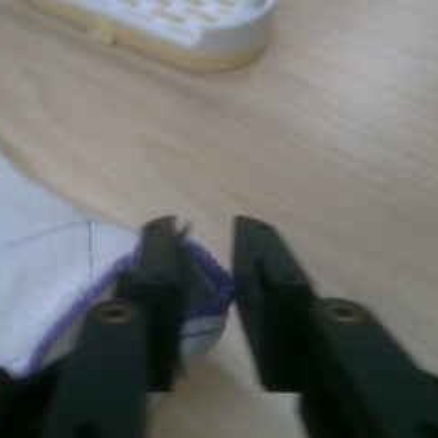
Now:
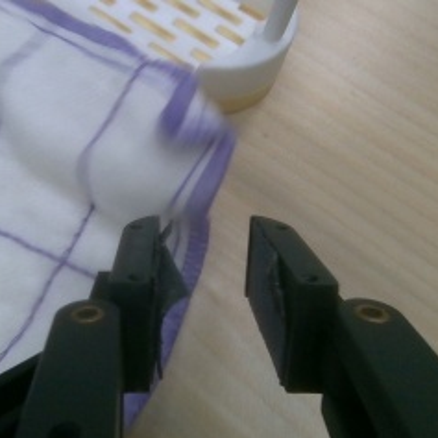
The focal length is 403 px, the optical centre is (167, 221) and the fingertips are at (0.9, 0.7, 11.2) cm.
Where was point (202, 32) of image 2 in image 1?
[206, 14]
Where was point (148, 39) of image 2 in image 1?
[165, 23]
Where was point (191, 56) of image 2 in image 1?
[198, 30]
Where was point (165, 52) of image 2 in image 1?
[178, 30]
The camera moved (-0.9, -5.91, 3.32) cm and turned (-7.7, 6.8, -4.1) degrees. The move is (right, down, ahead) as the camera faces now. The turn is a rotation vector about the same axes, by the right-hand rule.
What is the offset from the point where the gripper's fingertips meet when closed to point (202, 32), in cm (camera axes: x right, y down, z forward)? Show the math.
Match in image 1: (206, 14)
Lens distortion: small
With the camera's turn undone = (206, 14) rotated by (7.7, -6.8, 4.1) degrees = (177, -56)
Shift in y = -56 − 32 = -88 px
Pixels from centre = -56 − 221 = -277 px
Depth = (focal length × move down − pixels from centre × move ahead) / shift = (403 × (-5.91) − (-277) × 3.32) / (-88) = (-2381.73 − (-919.64)) / (-88) = -1462.09 / (-88) = 16.6 cm
Right of the camera = (x − centre x) × depth / focal length = (202 − 167) × 16.6 / 403 = 1.4 cm
Down from the camera = (y − centre y) × depth / focal length = (32 − 221) × 16.6 / 403 = -7.8 cm
Offset = (right, down, depth) − fingertips = (1.4, -7.8, 16.6) − (0.9, 0.7, 11.2) = (0.5, -8.5, 5.4) cm
Between the fingers? no
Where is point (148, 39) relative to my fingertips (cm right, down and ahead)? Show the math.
Match in image 1: (165, 23)
Lens distortion: small
With the camera's turn undone = (165, 23) rotated by (7.7, -6.8, 4.1) degrees = (132, -52)
Shift in y = -52 − 39 = -91 px
Pixels from centre = -52 − 221 = -273 px
Depth = (focal length × move down − pixels from centre × move ahead) / shift = (403 × (-5.91) − (-273) × 3.32) / (-91) = (-2381.73 − (-906.36)) / (-91) = -1475.37 / (-91) = 16.2 cm
Right of the camera = (x − centre x) × depth / focal length = (148 − 167) × 16.2 / 403 = -0.8 cm
Down from the camera = (y − centre y) × depth / focal length = (39 − 221) × 16.2 / 403 = -7.3 cm
Offset = (right, down, depth) − fingertips = (-0.8, -7.3, 16.2) − (0.9, 0.7, 11.2) = (-1.7, -8.0, 5.0) cm
Between the fingers? no
